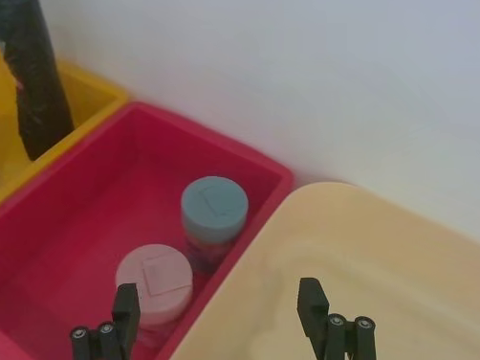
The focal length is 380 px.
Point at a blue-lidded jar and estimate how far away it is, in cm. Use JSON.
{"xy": [213, 202], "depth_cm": 27.8}
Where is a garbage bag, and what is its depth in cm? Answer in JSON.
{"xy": [11, 20], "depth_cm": 28.8}
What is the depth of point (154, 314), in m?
0.230
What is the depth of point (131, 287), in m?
0.167
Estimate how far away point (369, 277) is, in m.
0.338
